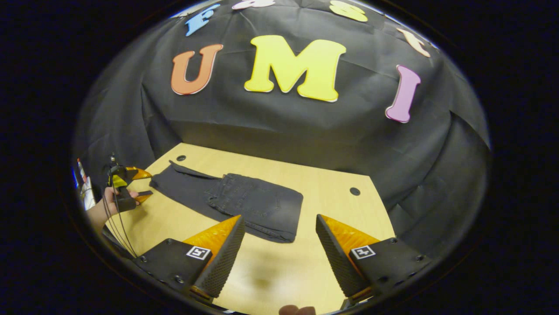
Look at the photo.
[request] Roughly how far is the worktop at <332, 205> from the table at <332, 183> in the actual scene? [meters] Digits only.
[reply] 0.137
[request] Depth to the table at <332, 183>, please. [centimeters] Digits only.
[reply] 58.0
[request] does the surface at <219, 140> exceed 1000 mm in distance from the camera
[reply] no
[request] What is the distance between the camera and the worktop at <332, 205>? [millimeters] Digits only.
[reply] 470
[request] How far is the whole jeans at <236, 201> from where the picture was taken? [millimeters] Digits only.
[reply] 409
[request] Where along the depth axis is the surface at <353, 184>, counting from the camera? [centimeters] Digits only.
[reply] 58.7
